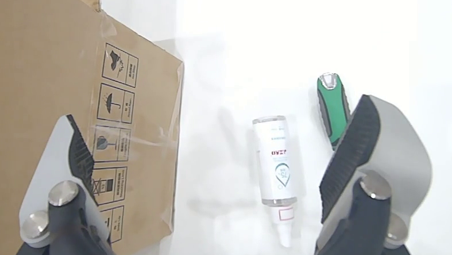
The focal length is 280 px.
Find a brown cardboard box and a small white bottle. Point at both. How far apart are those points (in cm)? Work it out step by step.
Brown cardboard box: pixel (13, 54), depth ~ 17.7 cm
Small white bottle: pixel (271, 130), depth ~ 31.0 cm
Gap across the image ~ 20.1 cm
Depth gap = 31.0 - 17.7 = 13.3 cm
Distance = sqrt(gap across the image**2 + depth gap**2) = sqrt(20.1**2 + 13.3**2) = 24.1 cm
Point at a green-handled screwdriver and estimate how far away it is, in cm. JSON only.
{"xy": [332, 98], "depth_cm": 29.6}
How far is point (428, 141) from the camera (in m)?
0.281
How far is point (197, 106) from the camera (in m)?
0.378
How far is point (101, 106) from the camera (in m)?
0.249
